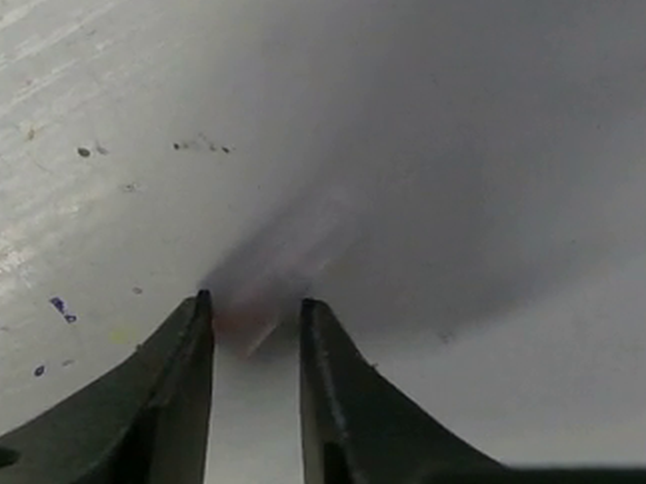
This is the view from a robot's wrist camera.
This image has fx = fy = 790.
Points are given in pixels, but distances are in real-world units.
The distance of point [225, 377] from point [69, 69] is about 6.0 cm.
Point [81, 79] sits 12.7 cm from the camera.
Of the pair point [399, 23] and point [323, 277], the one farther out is point [323, 277].
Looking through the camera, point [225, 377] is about 10.2 cm away.
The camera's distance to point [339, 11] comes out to 12.5 cm.
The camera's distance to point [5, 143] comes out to 13.2 cm.
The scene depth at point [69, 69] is 12.6 cm.
